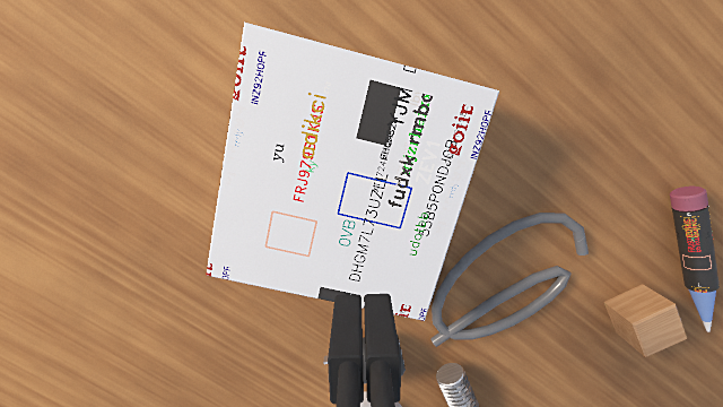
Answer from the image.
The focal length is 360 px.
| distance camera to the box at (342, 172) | 16.9 cm |
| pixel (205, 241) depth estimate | 22.7 cm |
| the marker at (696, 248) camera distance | 22.0 cm |
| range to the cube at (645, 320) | 21.7 cm |
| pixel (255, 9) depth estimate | 19.4 cm |
